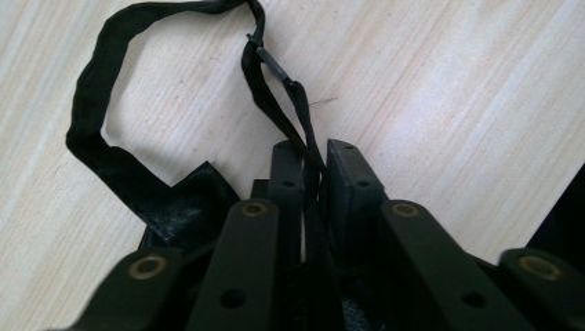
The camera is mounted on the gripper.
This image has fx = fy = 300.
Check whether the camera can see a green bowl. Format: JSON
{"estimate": false}
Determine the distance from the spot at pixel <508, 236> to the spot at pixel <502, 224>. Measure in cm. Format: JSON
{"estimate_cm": 0.6}
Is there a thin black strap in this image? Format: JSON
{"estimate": true}
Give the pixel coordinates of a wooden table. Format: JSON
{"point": [447, 104]}
